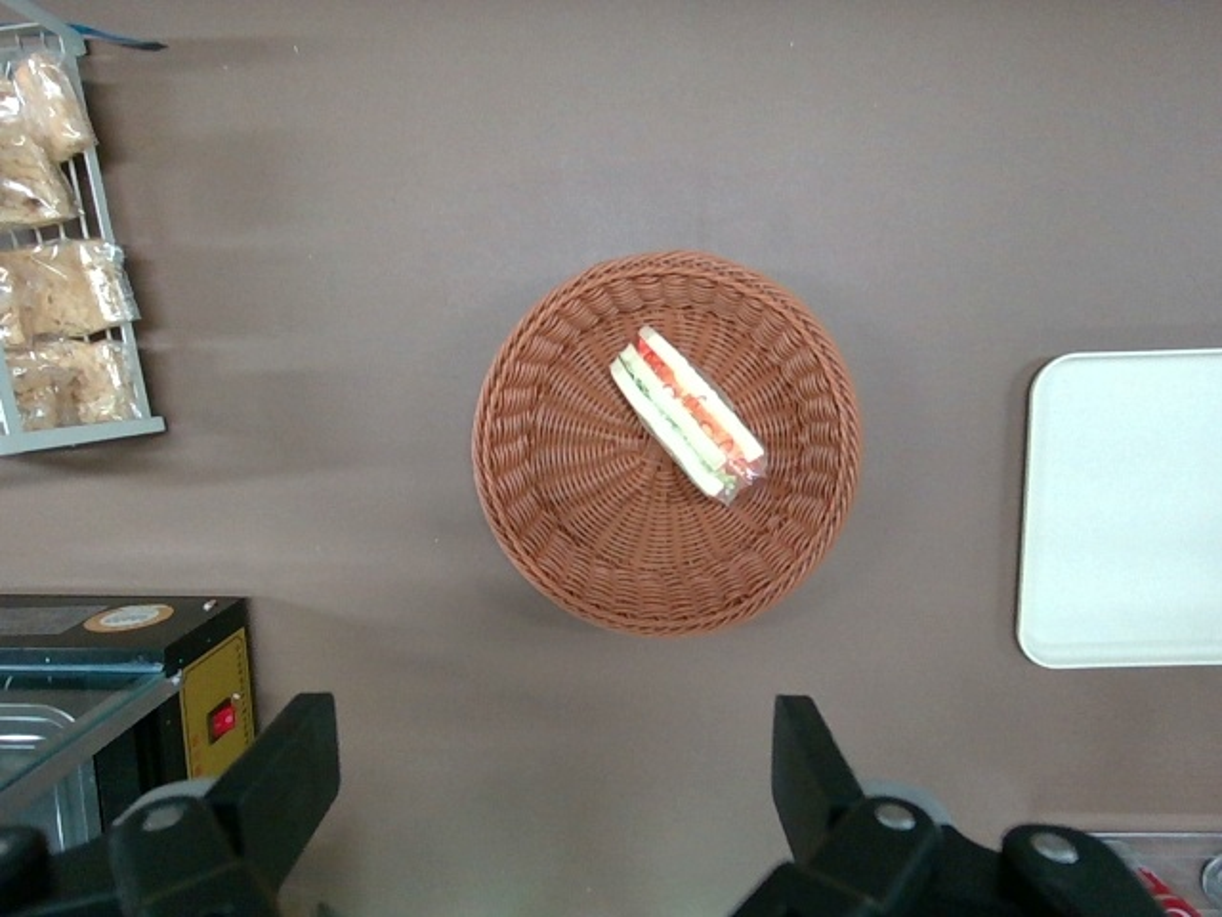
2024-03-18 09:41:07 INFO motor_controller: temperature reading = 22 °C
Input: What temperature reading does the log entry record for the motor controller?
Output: The recorded temperature reading is 22 °C.
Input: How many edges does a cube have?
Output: Twelve edges
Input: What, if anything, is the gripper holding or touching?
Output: Nothing
Input: For a 0.6 metres opening, is the round brown basket at (556, 554) narrow enough?
Output: Yes
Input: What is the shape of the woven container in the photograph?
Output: The woven container is round.
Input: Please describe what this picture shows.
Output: The picture shows a sandwich in a brown wicker basket on a grey-brown surface, with a rack of wrapped food, a black and yellow appliance, a pale tray and black gripper parts around the edges.
